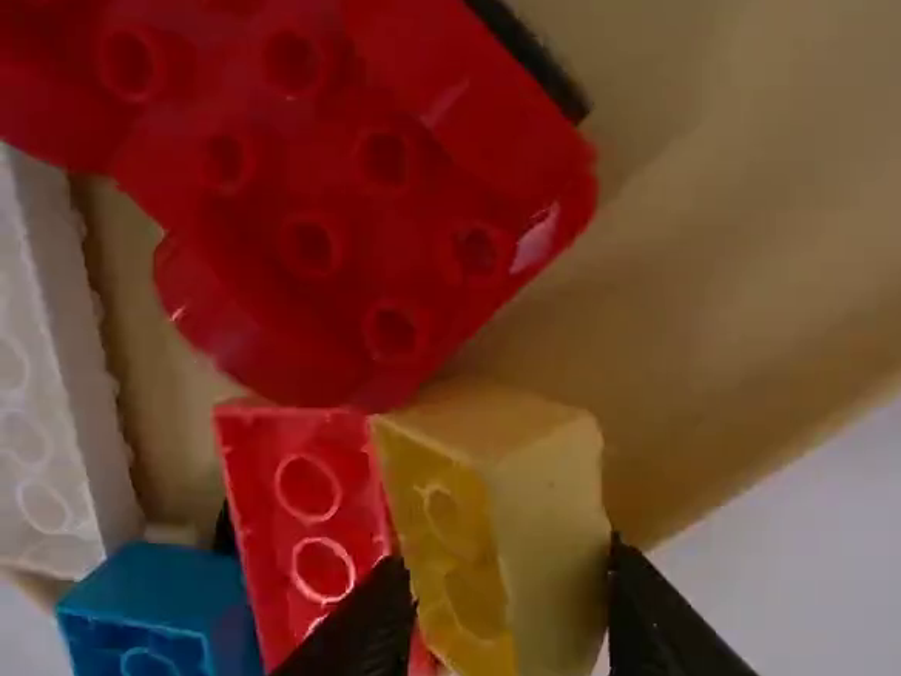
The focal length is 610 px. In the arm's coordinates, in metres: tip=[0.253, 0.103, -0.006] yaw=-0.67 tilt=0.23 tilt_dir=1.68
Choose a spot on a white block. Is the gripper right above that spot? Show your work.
White block: at (47, 436)
Spot straight below the gripper: (510, 582)
Gap right in the picture ≈ -0.092 m
Gap up in the picture ≈ 0.014 m
Picture right, in the arm's axes = (cos(yaw), sin(yaw)) = (cos(-0.67), sin(-0.67)) = (0.784, -0.621)
Picture up, in the arm's axes = (-sin(yaw), cos(yaw)) = (0.621, 0.784)
Move = gap right * picture right + gap up * picture up = -0.092 * (0.784, -0.621) + 0.014 * (0.621, 0.784) = (-0.063, 0.068) m
New position = tip + move = (0.253, 0.103) + (-0.063, 0.068) = (0.190, 0.171) m
Length of the move = sqrt((-0.063)^2 + 0.068^2) = 0.093 m
Lined up (within 0.02 m)? 0.093 >= 0.02, so no
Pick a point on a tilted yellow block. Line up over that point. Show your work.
Tilted yellow block: at (556, 544)
Spot straight below the gripper: (510, 582)
Gap right in the picture ≈ 0.008 m
Gap up in the picture ≈ 0.013 m
Picture right, in the arm's axes = (cos(yaw), sin(yaw)) = (cos(-0.67), sin(-0.67)) = (0.784, -0.621)
Picture up, in the arm's axes = (-sin(yaw), cos(yaw)) = (0.621, 0.784)
Move = gap right * picture right + gap up * picture up = 0.008 * (0.784, -0.621) + 0.013 * (0.621, 0.784) = (0.014, 0.005) m
New position = tip + move = (0.253, 0.103) + (0.014, 0.005) = (0.267, 0.108) m
Length of the move = sqrt(0.014^2 + 0.005^2) = 0.015 m
Lined up to begin with (within 0.02 m)? 0.015 < 0.02, so yes
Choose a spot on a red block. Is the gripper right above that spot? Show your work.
Red block: at (307, 527)
Spot straight below the gripper: (510, 582)
Gap right in the picture ≈ -0.034 m
Gap up in the picture ≈ 0.005 m
Picture right, in the arm's axes = (cos(yaw), sin(yaw)) = (cos(-0.67), sin(-0.67)) = (0.784, -0.621)
Picture up, in the arm's axes = (-sin(yaw), cos(yaw)) = (0.621, 0.784)
Move = gap right * picture right + gap up * picture up = -0.034 * (0.784, -0.621) + 0.005 * (0.621, 0.784) = (-0.024, 0.025) m
New position = tip + move = (0.253, 0.103) + (-0.024, 0.025) = (0.229, 0.128) m
Length of the move = sqrt((-0.024)^2 + 0.025^2) = 0.035 m
Lined up (within 0.02 m)? 0.035 >= 0.02, so no
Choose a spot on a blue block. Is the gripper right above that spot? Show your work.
Blue block: at (155, 622)
Spot straight below the gripper: (510, 582)
Gap right in the picture ≈ -0.061 m
Gap up in the picture ≈ -0.013 m
Picture right, in the arm's axes = (cos(yaw), sin(yaw)) = (cos(-0.67), sin(-0.67)) = (0.784, -0.621)
Picture up, in the arm's axes = (-sin(yaw), cos(yaw)) = (0.621, 0.784)
Move = gap right * picture right + gap up * picture up = -0.061 * (0.784, -0.621) + (-0.013) * (0.621, 0.784) = (-0.056, 0.028) m
New position = tip + move = (0.253, 0.103) + (-0.056, 0.028) = (0.197, 0.131) m
Length of the move = sqrt((-0.056)^2 + 0.028^2) = 0.063 m
Lined up (within 0.02 m)? 0.063 >= 0.02, so no
